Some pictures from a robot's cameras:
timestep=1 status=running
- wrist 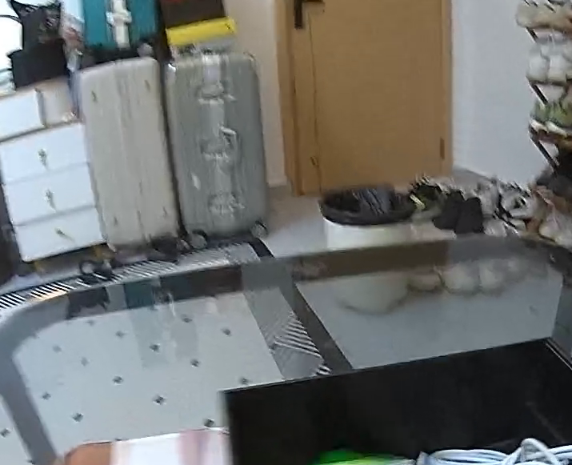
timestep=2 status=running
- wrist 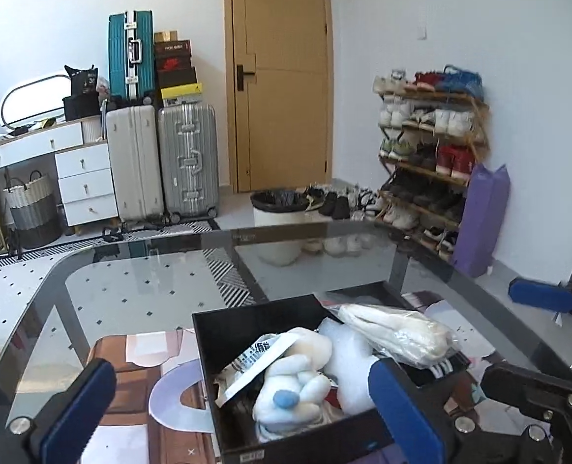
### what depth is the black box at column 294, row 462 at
Approx. 0.4 feet.

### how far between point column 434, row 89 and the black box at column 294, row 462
Approx. 5.4 feet.

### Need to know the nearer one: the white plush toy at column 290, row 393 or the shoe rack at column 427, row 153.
The white plush toy.

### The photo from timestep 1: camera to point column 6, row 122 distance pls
Approx. 5.1 feet.

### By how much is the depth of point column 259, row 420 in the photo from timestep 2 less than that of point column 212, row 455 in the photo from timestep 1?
0.4 feet.

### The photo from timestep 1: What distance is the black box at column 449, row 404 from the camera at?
Approx. 0.8 feet.

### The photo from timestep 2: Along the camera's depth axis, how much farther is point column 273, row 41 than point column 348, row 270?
Approx. 5.3 feet.

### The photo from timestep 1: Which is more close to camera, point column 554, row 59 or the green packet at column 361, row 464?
The green packet at column 361, row 464.

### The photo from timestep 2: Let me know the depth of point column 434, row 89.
Approx. 4.2 feet.

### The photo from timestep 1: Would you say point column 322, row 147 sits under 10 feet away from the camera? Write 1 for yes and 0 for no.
1

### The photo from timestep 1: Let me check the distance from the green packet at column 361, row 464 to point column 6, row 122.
Approx. 5.9 feet.

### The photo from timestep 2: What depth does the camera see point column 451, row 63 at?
Approx. 4.5 feet.

